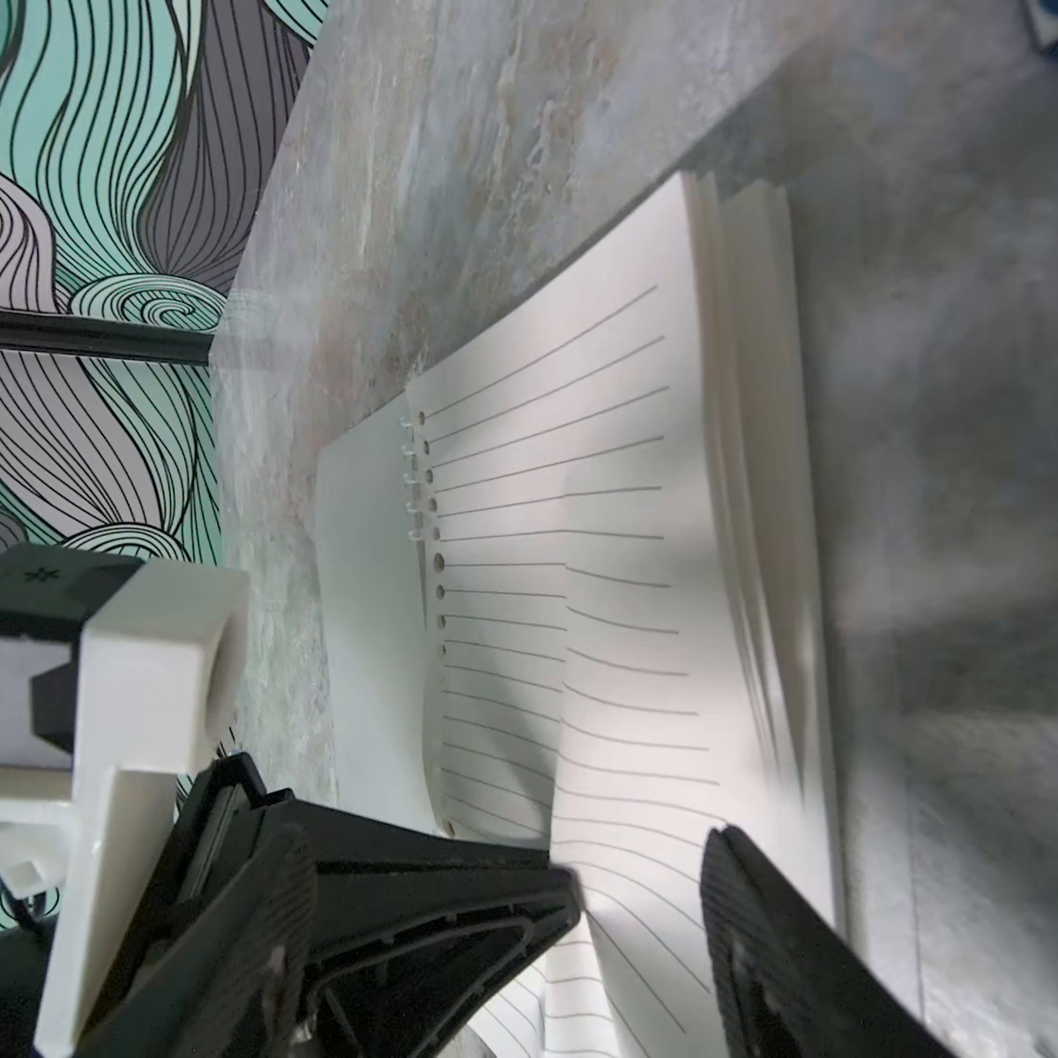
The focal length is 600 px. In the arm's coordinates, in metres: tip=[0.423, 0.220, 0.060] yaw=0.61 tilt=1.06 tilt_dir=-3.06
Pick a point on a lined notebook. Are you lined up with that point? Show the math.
Lined notebook: at (607, 431)
Where the gripper would land if it went straight down: (716, 781)
Error right in the image ≈ -0.029 m
Error up in the image ≈ 0.072 m
Image right, in the arm's axes = (cos(yaw), sin(yaw)) = (cos(0.61), sin(0.61)) = (0.820, 0.573)
Image up, in the arm's axes = (-sin(yaw), cos(yaw)) = (-0.573, 0.820)
Move = error right × image right + error up × image up = -0.029 × (0.820, 0.573) + 0.072 × (-0.573, 0.820) = (-0.065, 0.042) m
Target = tip + move = (0.423, 0.220) + (-0.065, 0.042) = (0.358, 0.262) m
Distance to move = √((-0.065)² + 0.042²) = 0.077 m
Lined up (within 0.02 m)? 0.077 ≥ 0.02, so no
